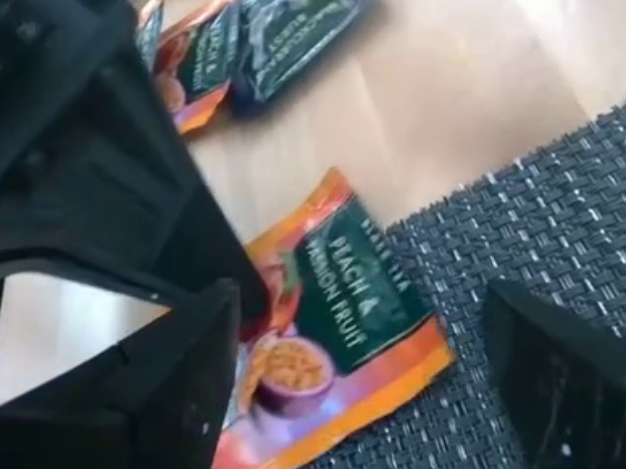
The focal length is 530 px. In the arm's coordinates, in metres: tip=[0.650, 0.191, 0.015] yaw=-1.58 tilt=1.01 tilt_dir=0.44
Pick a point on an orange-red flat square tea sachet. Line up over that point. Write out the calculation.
Orange-red flat square tea sachet: at (320, 331)
Spot straight below the gripper: (390, 326)
Error right in the picture ≈ -0.018 m
Error up in the picture ≈ 0.003 m
Picture right, in the arm's axes = (cos(yaw), sin(yaw)) = (cos(-1.58), sin(-1.58)) = (-0.009, -1.000)
Picture up, in the arm's axes = (-sin(yaw), cos(yaw)) = (1.000, -0.009)
Move = error right · picture right + error up · picture up = -0.018 · (-0.009, -1.000) + 0.003 · (1.000, -0.009) = (0.003, 0.018) m
New position = tip + move = (0.650, 0.191) + (0.003, 0.018) = (0.653, 0.209) m
Distance to move = √(0.003² + 0.018²) = 0.018 m
Lined up already (within 0.02 m)? 0.018 < 0.02, so yes
